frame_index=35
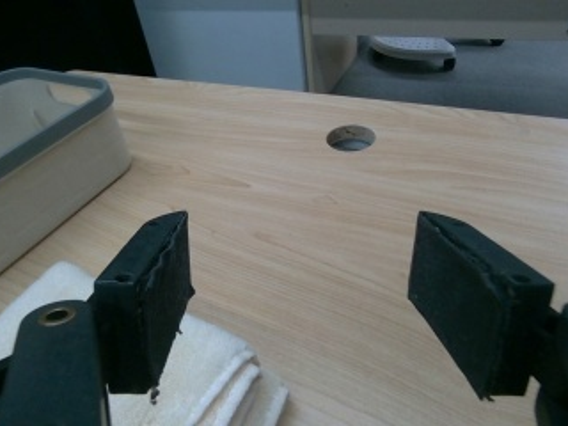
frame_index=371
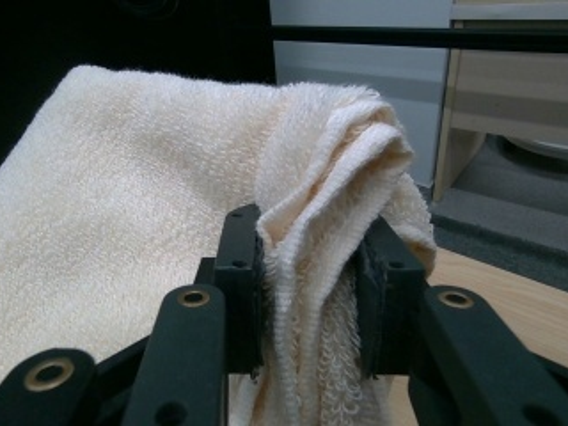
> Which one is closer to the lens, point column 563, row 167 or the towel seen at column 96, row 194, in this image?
towel seen at column 96, row 194
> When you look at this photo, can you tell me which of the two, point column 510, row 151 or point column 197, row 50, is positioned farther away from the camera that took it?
point column 510, row 151
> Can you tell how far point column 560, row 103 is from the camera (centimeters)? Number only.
115.3
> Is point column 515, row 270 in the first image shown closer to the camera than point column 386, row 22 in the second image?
Yes
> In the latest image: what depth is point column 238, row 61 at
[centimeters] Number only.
136.4
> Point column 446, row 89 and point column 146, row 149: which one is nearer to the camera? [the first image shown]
point column 146, row 149
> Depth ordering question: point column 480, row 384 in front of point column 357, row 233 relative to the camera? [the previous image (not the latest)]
Yes
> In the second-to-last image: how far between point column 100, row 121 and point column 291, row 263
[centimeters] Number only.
22.2
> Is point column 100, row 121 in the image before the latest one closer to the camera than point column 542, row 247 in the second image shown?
Yes
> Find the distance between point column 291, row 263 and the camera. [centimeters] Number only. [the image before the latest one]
28.7
